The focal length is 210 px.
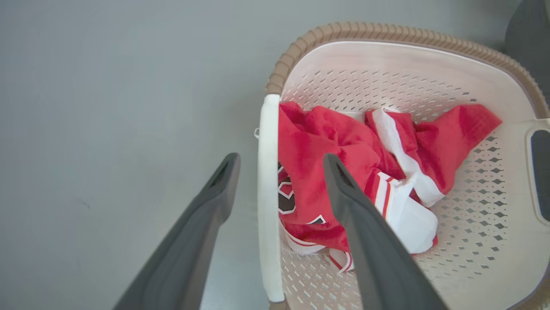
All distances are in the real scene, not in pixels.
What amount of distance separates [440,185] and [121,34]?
40.6 cm

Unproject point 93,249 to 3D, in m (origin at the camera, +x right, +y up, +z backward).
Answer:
(-0.195, -0.108, -0.218)

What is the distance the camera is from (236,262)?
0.25 m

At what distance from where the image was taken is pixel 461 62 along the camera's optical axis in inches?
6.95

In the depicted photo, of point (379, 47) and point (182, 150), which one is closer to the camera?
point (379, 47)

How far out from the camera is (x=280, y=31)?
30.4 centimetres

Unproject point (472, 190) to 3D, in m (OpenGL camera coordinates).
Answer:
(0.228, -0.048, -0.234)

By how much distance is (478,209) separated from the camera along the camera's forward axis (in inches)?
8.93

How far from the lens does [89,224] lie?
0.22m

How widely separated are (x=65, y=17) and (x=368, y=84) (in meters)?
0.35

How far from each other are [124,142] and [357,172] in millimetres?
250

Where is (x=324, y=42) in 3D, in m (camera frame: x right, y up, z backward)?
(0.035, 0.075, -0.149)

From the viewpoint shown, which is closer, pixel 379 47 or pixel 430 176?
pixel 379 47

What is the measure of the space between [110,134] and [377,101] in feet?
0.99

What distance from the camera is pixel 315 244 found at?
0.698 feet

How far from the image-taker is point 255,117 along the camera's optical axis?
11.04 inches

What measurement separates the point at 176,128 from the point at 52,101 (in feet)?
0.44

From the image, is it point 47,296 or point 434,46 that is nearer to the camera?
point 434,46

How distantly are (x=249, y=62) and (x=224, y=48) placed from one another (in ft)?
0.13

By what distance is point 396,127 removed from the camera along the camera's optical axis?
23.3 cm

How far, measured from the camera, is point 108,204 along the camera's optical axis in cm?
22.7

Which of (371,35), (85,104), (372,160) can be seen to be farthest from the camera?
(85,104)

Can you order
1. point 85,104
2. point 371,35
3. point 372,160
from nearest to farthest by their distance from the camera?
point 371,35, point 372,160, point 85,104
